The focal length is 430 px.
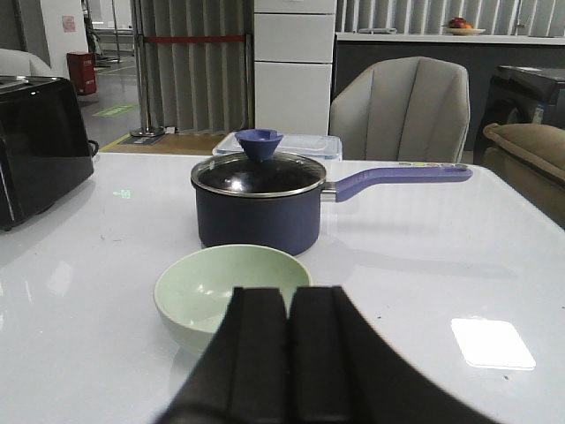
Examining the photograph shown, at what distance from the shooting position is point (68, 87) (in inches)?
26.82

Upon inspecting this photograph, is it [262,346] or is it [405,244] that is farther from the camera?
[405,244]

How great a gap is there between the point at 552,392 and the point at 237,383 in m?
0.369

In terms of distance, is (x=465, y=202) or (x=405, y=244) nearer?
(x=405, y=244)

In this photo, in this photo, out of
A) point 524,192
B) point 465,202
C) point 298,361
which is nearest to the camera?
point 298,361

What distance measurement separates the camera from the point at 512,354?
0.386 m

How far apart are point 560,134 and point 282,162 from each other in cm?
121.9

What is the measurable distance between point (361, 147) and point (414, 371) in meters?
1.586

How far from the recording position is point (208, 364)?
3.29 inches

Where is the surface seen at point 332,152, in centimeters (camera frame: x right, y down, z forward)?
(8.6, -8.0, 70.7)

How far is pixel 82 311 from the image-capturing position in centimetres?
43.3

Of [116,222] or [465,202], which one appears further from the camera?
[465,202]

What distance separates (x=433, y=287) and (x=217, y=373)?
446 mm

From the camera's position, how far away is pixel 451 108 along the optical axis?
140.3 cm

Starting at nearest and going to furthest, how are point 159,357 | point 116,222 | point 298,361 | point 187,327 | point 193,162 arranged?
point 298,361 < point 187,327 < point 159,357 < point 116,222 < point 193,162

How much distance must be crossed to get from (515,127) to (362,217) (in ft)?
3.955

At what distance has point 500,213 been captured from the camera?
67.8 cm

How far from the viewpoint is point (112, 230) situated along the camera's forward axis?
23.49 inches

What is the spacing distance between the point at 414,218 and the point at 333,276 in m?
0.217

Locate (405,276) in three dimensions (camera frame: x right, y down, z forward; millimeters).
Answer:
(146, 86, 504)

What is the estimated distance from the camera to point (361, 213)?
668mm

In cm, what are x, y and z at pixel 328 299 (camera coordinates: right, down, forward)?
(1.2, 2.5, 11.0)

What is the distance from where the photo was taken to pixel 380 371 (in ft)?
0.266
